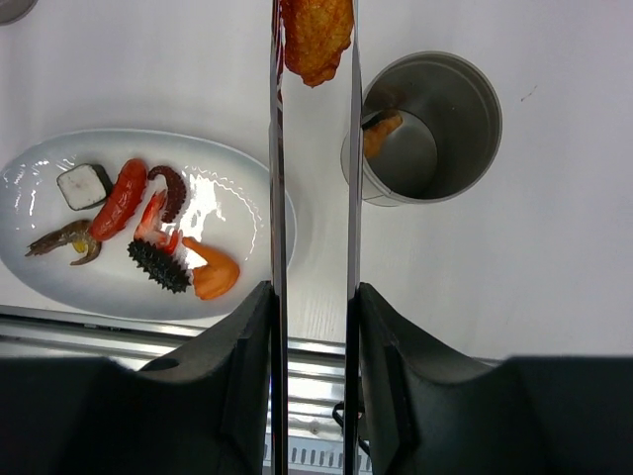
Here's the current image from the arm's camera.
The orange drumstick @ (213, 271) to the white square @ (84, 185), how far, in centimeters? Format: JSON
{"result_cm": 15.7}

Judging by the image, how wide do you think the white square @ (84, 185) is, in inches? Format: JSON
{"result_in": 1.9}

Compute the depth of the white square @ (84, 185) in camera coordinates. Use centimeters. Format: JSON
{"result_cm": 39.3}

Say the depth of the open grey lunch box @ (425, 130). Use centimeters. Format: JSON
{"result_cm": 42.0}

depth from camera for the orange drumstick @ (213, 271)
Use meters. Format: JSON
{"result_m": 0.403}

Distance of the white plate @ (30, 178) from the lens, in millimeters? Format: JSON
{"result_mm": 400}

